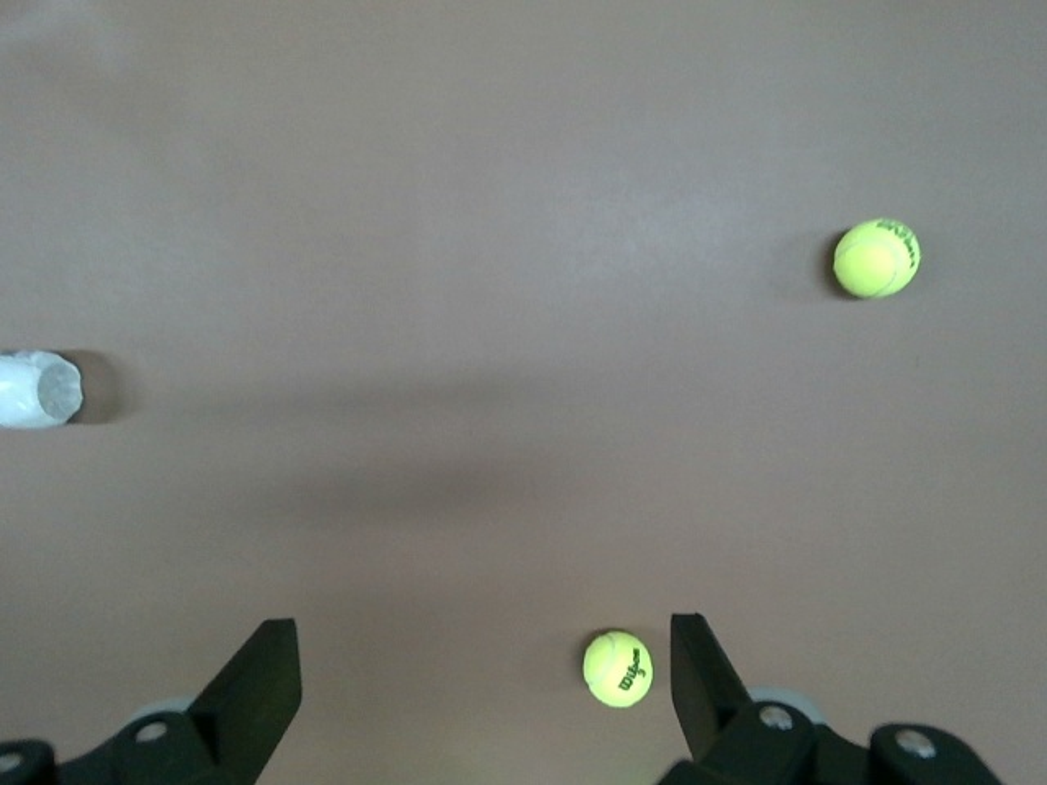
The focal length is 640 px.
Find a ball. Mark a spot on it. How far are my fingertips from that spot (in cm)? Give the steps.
Where the fingertips would meet: pixel (486, 625), depth ~ 16.4 cm
Ball: pixel (877, 254), depth ~ 52.3 cm
Ahead = object depth - fingertip depth = 52.3 - 16.4 = 35.9 cm
Right of the fingertips ~ 30.2 cm
Down from the fingertips ~ -17.7 cm
Total distance = sqrt(ahead**2 + right**2 + down**2) = sqrt(35.9**2 + 30.2**2 + (-17.7)**2) = 50.1 cm
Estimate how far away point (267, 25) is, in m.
0.57
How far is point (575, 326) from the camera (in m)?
0.61
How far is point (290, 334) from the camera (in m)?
0.62
